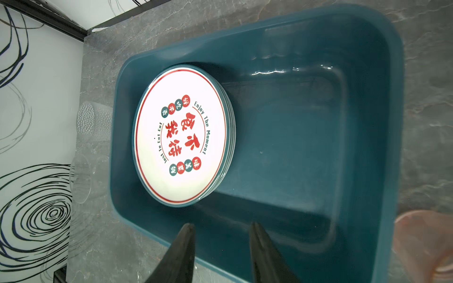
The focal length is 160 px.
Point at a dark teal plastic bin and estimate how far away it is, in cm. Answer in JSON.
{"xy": [307, 70], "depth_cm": 19.5}
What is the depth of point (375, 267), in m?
0.113
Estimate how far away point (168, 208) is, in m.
0.279
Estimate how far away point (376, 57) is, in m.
0.128
